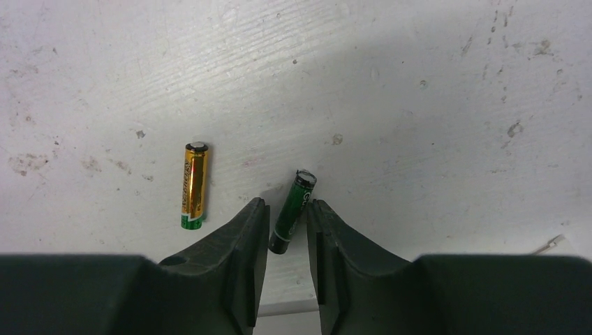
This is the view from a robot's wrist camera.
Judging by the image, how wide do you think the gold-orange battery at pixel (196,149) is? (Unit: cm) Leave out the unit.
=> 1.0
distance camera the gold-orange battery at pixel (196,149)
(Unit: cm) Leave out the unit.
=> 13.8
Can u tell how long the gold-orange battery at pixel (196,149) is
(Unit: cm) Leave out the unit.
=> 4.4
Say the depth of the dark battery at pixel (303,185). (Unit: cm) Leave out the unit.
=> 14.1
